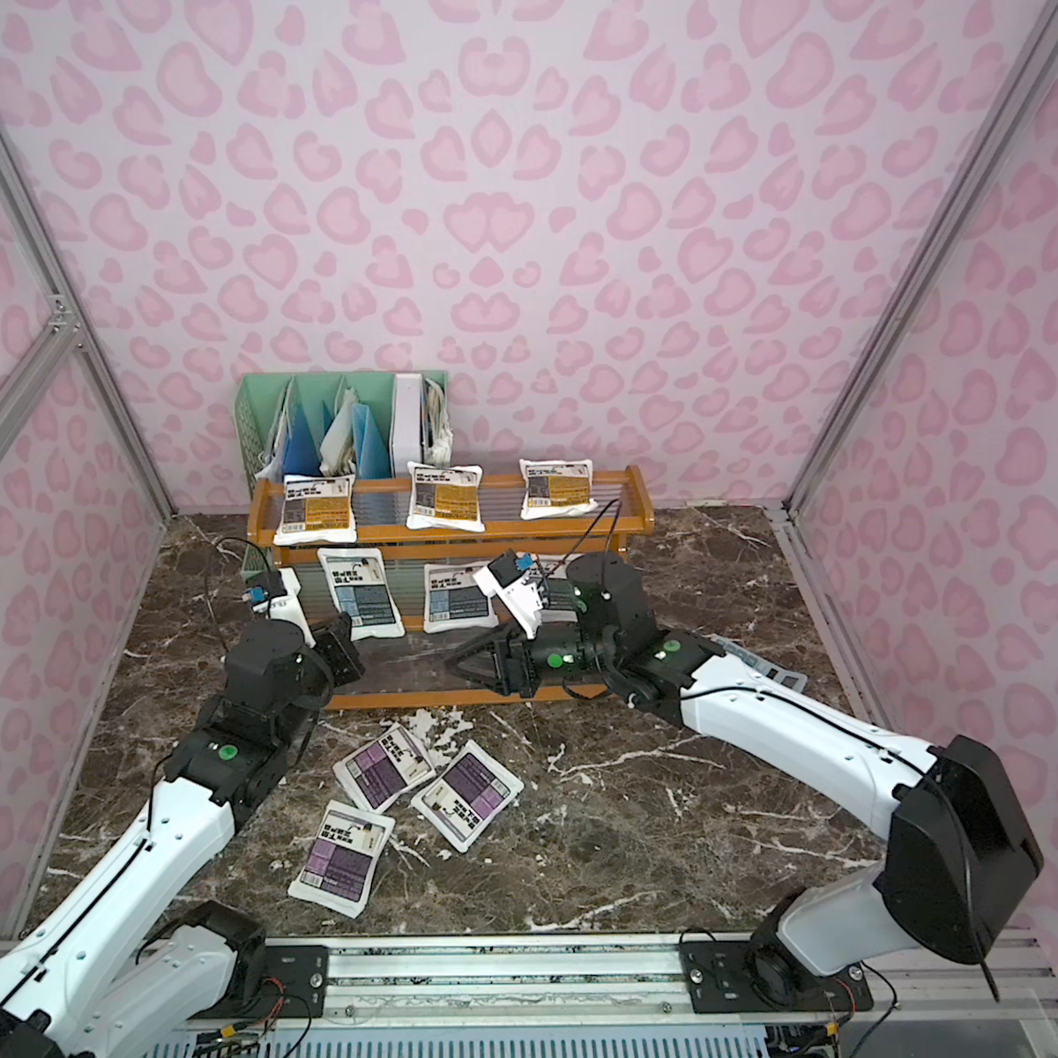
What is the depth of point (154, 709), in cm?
98.0
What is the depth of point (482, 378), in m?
1.078
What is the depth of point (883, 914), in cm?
51.2
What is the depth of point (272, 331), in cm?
100.8
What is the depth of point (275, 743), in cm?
59.1
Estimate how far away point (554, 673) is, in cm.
69.1
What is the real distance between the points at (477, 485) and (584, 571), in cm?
24.1
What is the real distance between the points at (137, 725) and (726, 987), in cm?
83.5
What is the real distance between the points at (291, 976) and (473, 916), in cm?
21.9
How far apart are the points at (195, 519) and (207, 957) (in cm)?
80.4
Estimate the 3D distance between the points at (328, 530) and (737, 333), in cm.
70.6
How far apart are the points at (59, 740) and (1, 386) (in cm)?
49.6
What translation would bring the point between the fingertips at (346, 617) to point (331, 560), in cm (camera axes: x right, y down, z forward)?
-2.3, -6.9, 2.7
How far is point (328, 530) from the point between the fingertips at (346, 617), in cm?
10.7
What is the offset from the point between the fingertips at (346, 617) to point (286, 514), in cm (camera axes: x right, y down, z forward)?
-7.5, -12.5, 1.0
